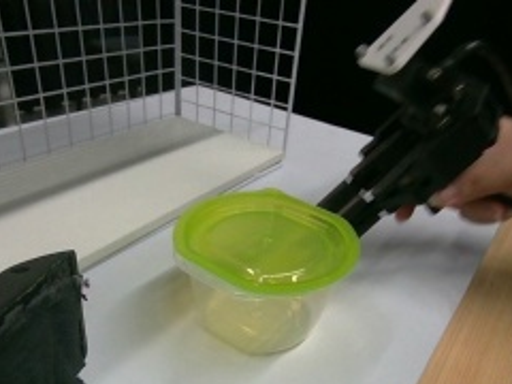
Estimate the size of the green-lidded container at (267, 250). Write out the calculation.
Real size: about 9.6 cm
Opposite edges: (185, 214), (323, 307)
Size in pixels = sqrt((323 - 185)^2 + (307 - 214)^2) = 166 px
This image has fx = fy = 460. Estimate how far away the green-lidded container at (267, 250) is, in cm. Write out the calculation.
Distance = focal length * real size / size in pixels = 460 * 9.6 / 166 = 26.6 cm
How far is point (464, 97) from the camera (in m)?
0.283
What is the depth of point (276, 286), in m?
0.230
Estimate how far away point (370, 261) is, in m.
0.373
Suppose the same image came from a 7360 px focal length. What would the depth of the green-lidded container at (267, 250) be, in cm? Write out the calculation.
Distance = focal length * real size / size in pixels = 7360 * 9.6 / 166 = 425.6 cm
